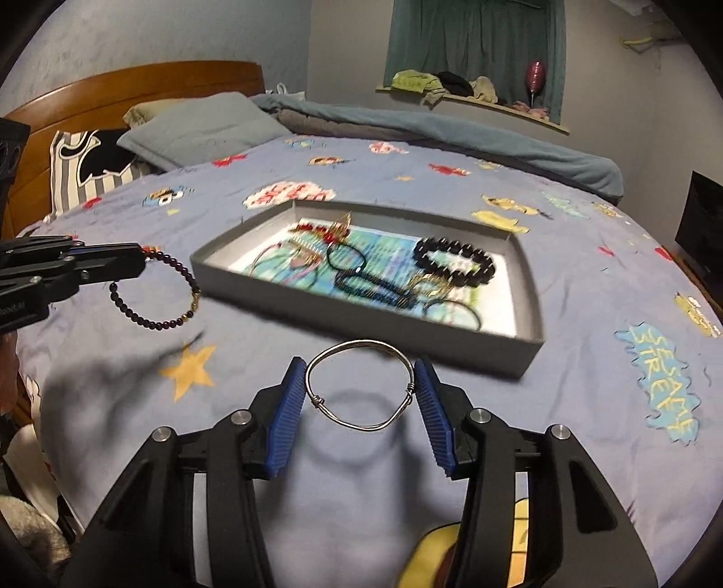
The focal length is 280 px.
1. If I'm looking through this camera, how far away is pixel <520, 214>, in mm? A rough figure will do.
From the lens, pixel <520, 214> is about 444 millimeters away.
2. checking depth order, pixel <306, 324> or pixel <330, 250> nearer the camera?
In the depth comparison of pixel <306, 324> and pixel <330, 250>, the closer one is pixel <306, 324>.
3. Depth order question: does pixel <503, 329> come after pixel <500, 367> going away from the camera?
yes
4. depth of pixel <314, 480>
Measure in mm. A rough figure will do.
The camera sees pixel <314, 480> at a depth of 116 millimeters.
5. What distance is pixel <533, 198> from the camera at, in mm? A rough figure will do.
Pixel <533, 198> appears at a camera distance of 557 millimeters.
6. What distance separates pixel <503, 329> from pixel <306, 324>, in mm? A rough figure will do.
As the crow flies, pixel <503, 329> to pixel <306, 324> is 155 millimeters.
